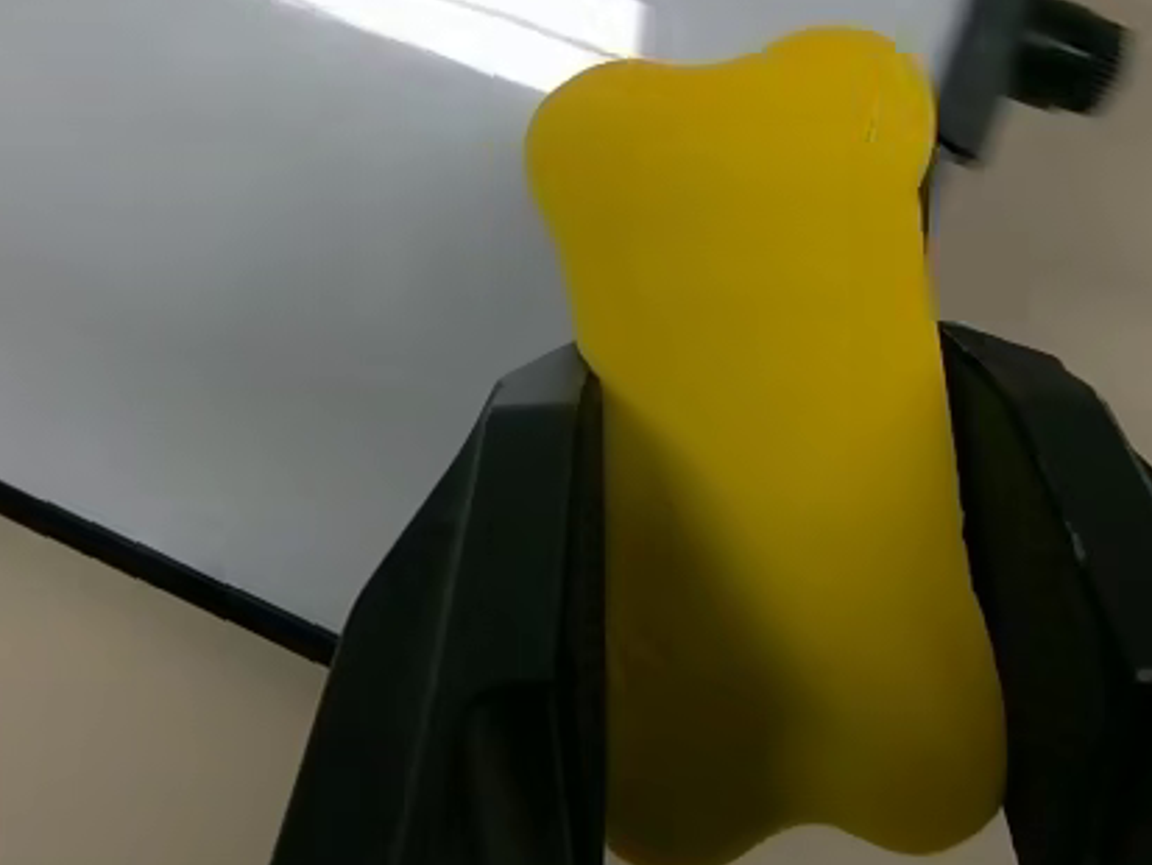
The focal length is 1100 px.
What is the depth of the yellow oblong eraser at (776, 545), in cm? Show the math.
Actual size ≈ 6.1 cm
Edge pixels: (721, 65), (808, 822)
Size in the image = √((808 - 721)² + (822 - 65)²) = 762 px
Distance from the camera = focal length · actual size / size in the image = 1100 · 6.1 / 762 = 8.8 cm
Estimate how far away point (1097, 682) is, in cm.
6.4
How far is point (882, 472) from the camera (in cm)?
8.3
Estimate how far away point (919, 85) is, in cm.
9.6
